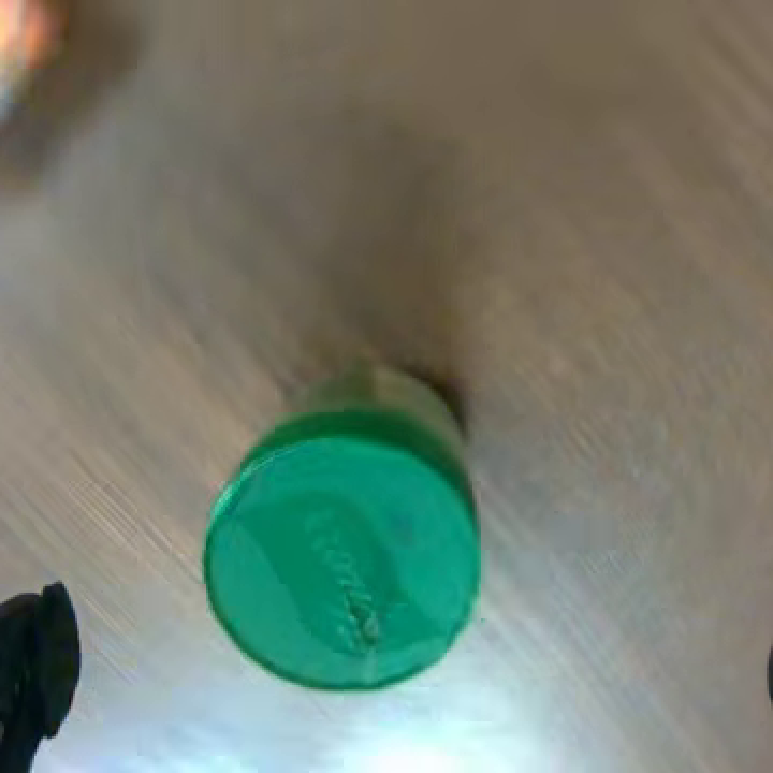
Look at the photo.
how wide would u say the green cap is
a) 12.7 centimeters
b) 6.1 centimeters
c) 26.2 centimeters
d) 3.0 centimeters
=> b) 6.1 centimeters
